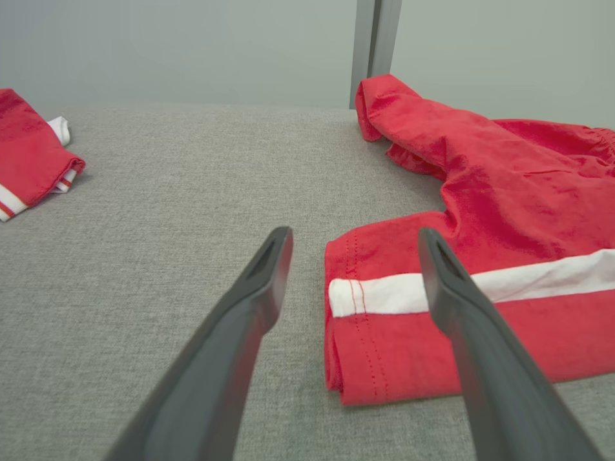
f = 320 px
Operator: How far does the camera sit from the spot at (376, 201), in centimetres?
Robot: 23.3 centimetres.
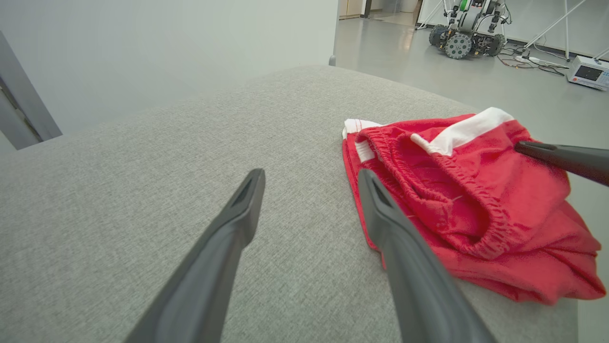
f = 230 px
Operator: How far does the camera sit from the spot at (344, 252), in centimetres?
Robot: 14.9 centimetres.
